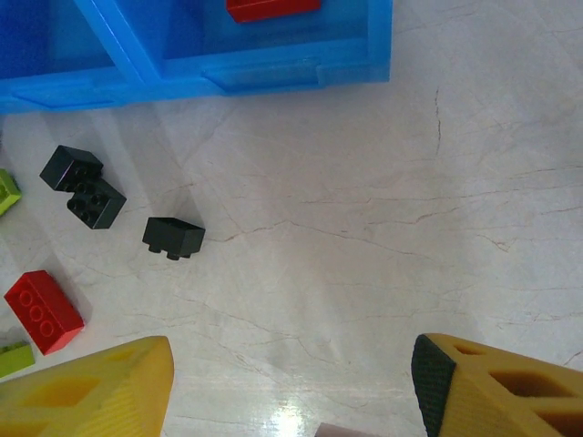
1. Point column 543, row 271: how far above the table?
0.0 inches.
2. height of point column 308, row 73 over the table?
1.7 inches.
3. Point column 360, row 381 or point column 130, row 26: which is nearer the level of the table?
Point column 360, row 381.
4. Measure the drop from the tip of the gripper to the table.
6.5 inches.
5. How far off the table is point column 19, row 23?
0.8 inches.
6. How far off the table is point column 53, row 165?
1.2 inches.
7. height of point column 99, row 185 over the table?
0.6 inches.
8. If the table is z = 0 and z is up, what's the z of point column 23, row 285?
0.8 inches.
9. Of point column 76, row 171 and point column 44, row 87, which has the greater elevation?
Point column 44, row 87.
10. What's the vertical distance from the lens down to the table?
10.1 inches.
